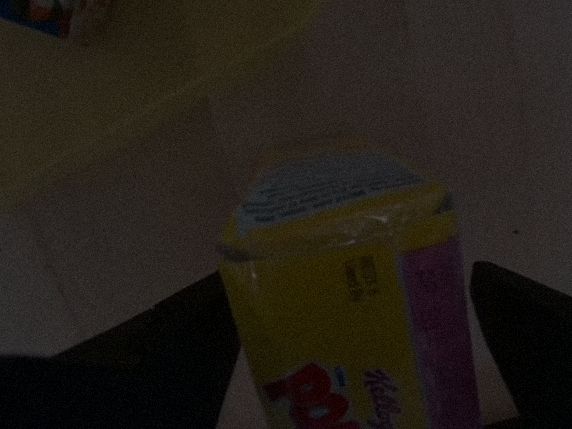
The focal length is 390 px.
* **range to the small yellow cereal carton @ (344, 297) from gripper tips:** 2 inches
